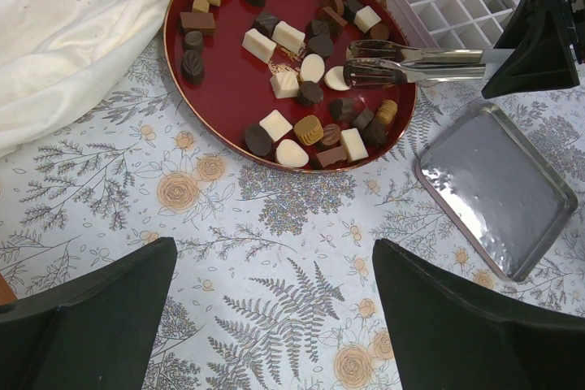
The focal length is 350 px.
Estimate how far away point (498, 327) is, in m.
0.07
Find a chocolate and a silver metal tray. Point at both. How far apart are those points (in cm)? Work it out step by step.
Chocolate: at (192, 62), depth ≈ 36.5 cm
Silver metal tray: at (506, 198), depth ≈ 44.2 cm
Difference across the image ≈ 40.7 cm
Depth difference = 44.2 − 36.5 = 7.7 cm
Total distance = √(difference across the image² + depth difference²) = √(40.7² + 7.7²) = 41.4 cm
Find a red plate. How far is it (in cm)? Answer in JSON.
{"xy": [231, 101], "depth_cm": 37.9}
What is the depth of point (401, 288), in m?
0.12
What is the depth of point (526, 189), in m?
0.46
